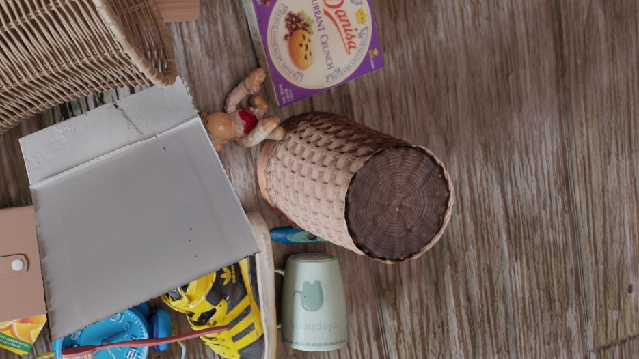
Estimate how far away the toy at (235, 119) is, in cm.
73.1
